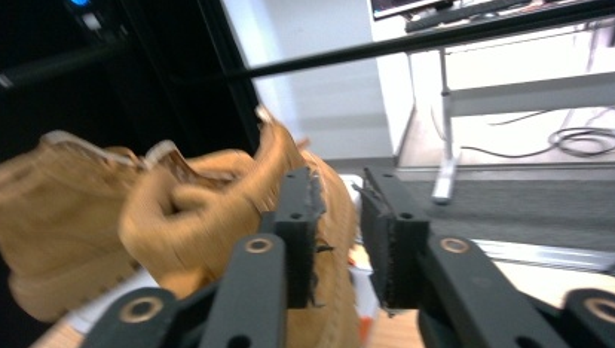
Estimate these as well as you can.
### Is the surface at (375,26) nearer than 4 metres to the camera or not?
yes

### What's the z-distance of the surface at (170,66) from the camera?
1384 millimetres

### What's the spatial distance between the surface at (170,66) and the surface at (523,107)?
1587 millimetres

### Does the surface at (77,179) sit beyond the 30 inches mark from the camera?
no

